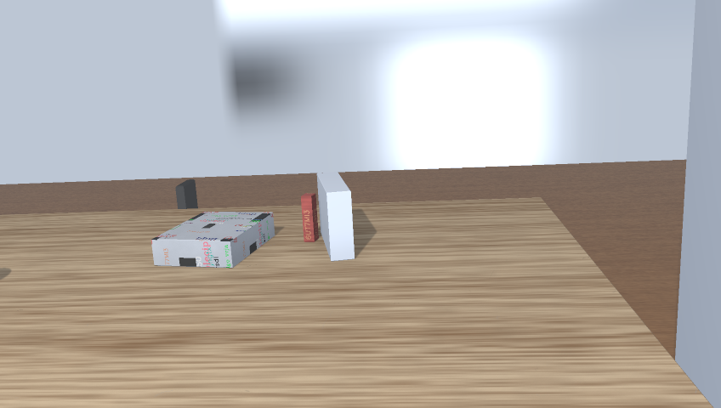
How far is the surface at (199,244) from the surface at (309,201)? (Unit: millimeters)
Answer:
150 mm
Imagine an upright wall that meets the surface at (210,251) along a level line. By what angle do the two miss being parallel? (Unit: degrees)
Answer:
0°
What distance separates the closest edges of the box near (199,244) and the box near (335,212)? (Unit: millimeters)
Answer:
61 mm
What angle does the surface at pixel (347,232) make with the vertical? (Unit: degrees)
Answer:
0°
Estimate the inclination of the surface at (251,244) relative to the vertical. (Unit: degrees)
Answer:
0°
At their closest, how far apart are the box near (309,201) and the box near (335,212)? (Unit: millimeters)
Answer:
5 mm
